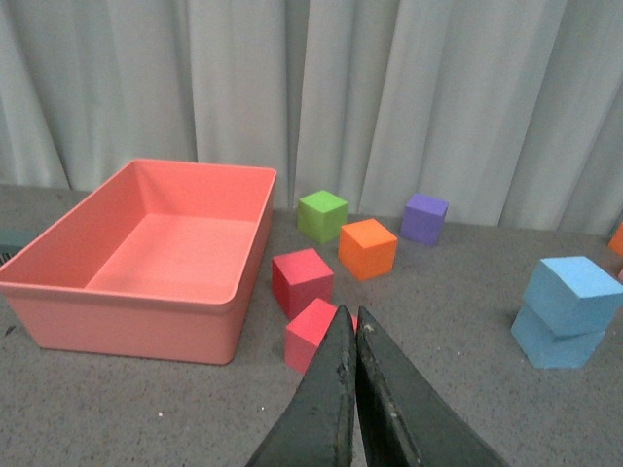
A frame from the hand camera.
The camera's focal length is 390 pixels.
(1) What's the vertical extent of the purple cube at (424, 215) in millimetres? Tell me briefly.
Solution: It's 62 mm tall.
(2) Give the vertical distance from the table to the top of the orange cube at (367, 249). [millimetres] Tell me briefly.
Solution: It reaches 62 mm.
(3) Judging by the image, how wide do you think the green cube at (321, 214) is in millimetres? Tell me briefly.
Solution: 82 mm or so.
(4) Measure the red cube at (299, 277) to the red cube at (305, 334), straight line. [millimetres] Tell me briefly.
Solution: Looks like 90 mm.
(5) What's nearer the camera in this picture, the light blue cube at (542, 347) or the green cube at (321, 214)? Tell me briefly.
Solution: The light blue cube is closer.
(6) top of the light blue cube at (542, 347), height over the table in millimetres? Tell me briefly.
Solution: It reaches 48 mm.
